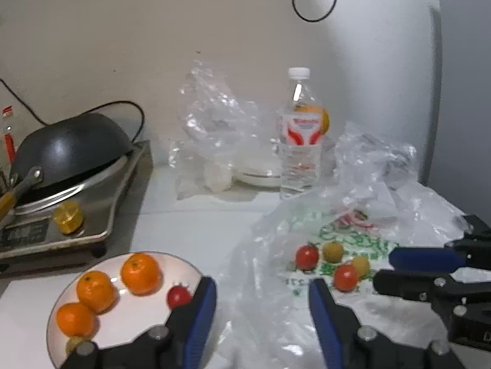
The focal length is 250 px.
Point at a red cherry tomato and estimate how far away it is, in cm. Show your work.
Position in the image: (307, 255)
Edge pixels: (306, 244), (306, 270)
Size in the image = 270 - 244 = 26 px
True size ≈ 2.9 cm
Depth = focal length × true size / size in the image = 250 × 2.9 / 26 = 27.9 cm
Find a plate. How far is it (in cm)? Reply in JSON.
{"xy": [132, 313], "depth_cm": 22.3}
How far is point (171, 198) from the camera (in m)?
0.47
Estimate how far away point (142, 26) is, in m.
0.45
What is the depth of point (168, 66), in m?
0.53
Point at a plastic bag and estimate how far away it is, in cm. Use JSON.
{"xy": [231, 137], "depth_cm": 36.3}
